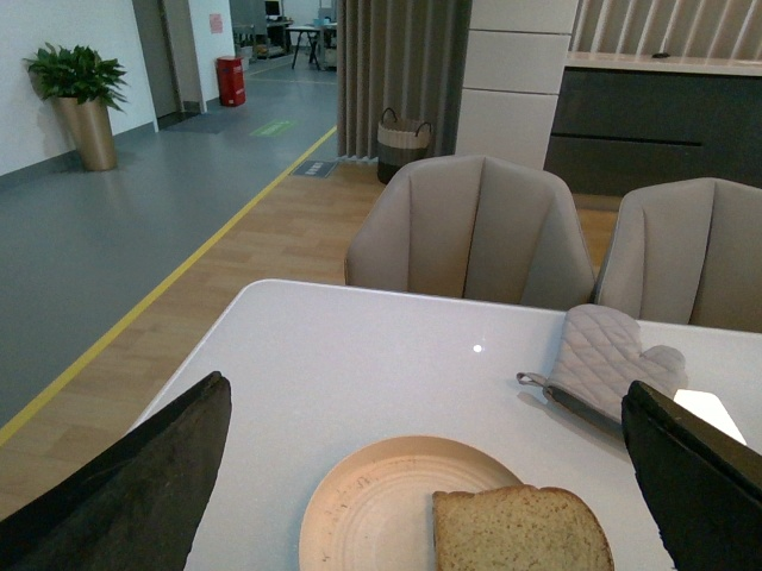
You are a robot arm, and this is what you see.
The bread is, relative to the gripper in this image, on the right.
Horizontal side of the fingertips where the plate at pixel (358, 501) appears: left
